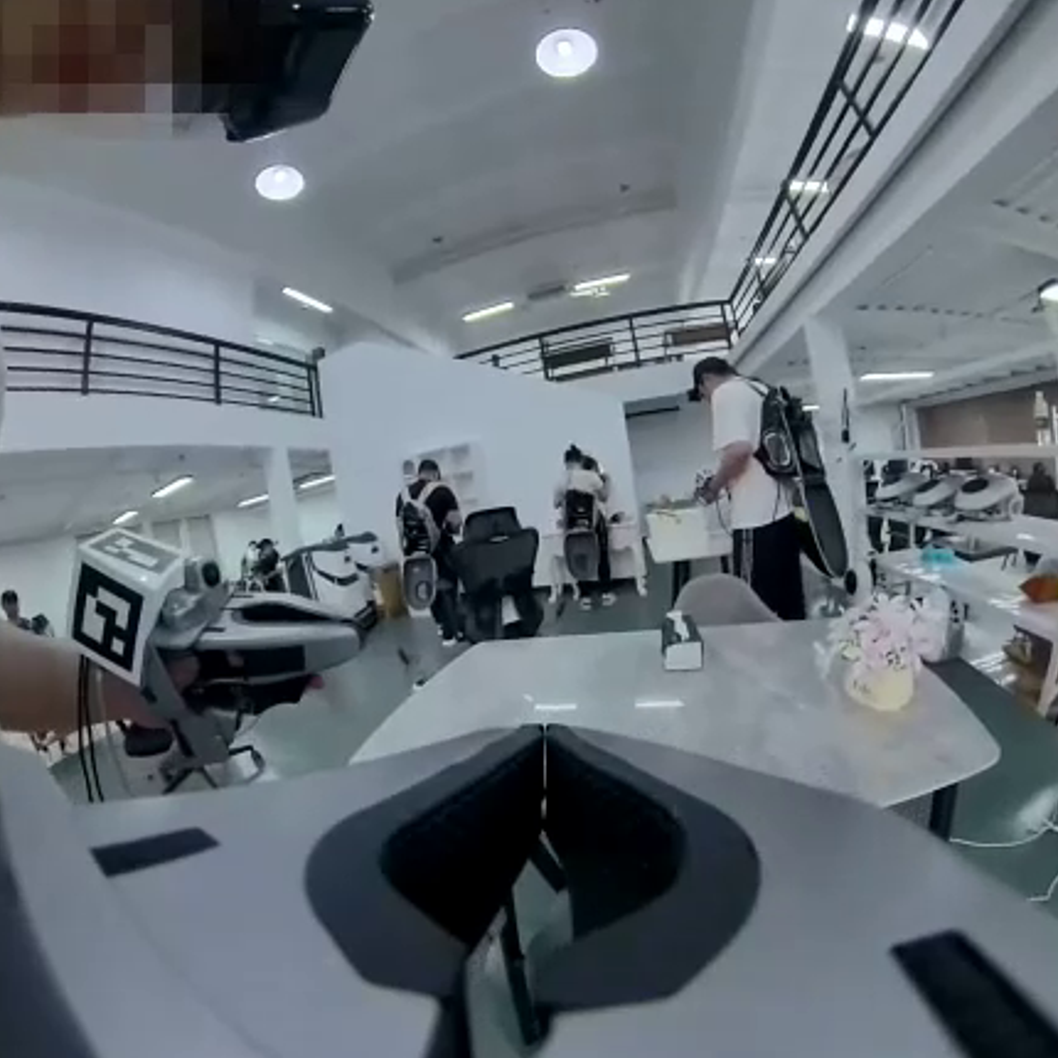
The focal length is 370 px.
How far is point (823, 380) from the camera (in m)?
2.504
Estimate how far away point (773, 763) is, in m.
0.483
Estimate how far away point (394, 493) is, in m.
4.319
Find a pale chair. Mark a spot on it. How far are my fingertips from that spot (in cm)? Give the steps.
Where the fingertips would meet: pixel (529, 719), depth ~ 10.7 cm
Pale chair: pixel (724, 601), depth ~ 127.2 cm
Ahead = object depth - fingertip depth = 127.2 - 10.7 = 116.5 cm
Right of the fingertips ~ 63.2 cm
Down from the fingertips ~ 15.1 cm
Distance = sqrt(ahead**2 + right**2 + down**2) = sqrt(116.5**2 + 63.2**2 + 15.1**2) = 133.4 cm
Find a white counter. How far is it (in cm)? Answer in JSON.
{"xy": [756, 724], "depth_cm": 58.3}
